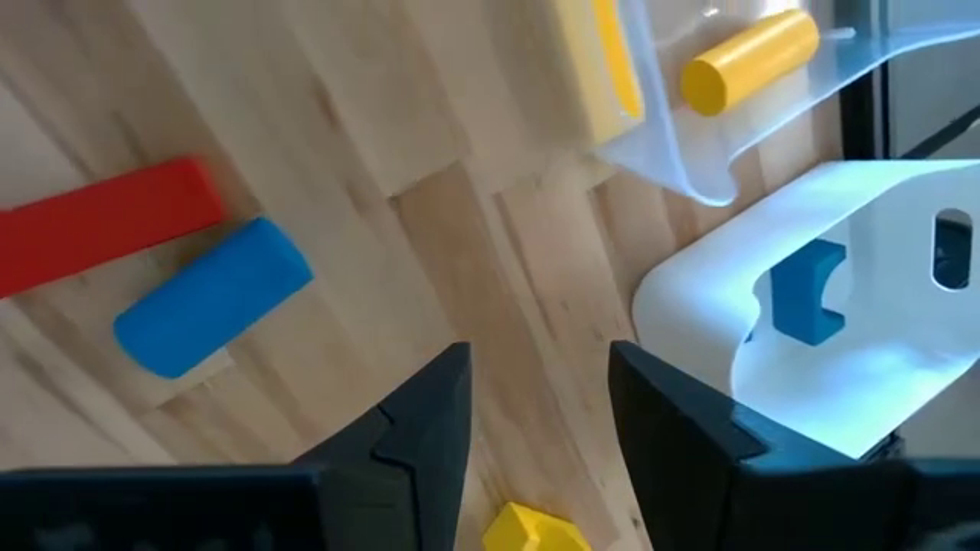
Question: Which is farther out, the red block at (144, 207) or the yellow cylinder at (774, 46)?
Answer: the yellow cylinder

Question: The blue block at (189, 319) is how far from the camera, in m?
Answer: 0.174m

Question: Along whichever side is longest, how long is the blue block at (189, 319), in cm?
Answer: 6.6cm

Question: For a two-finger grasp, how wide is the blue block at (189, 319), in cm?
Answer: 3.1cm

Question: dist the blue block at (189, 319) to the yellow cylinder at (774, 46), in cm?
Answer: 28.1cm

